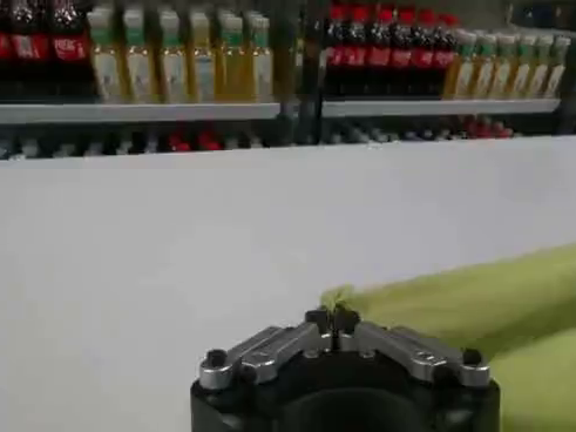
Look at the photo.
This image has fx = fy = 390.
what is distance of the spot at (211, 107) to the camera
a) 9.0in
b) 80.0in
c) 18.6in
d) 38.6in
d) 38.6in
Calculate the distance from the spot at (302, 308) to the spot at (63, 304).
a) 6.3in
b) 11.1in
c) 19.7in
a) 6.3in
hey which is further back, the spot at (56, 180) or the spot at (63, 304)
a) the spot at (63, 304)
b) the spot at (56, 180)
b) the spot at (56, 180)
